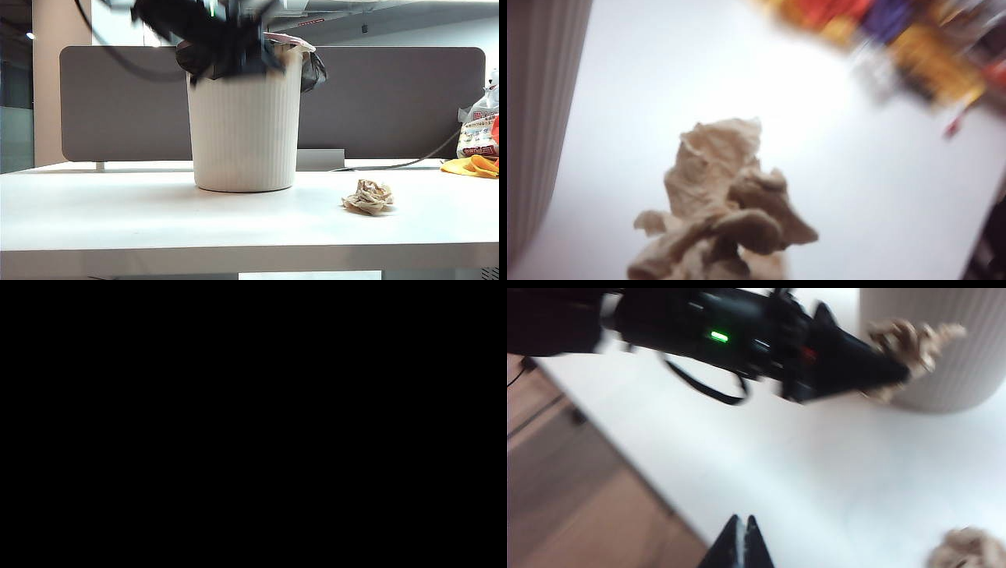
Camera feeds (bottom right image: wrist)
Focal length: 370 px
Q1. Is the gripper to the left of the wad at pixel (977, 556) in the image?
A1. yes

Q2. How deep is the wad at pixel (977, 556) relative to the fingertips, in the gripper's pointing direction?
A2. 5.9 inches along the approach axis.

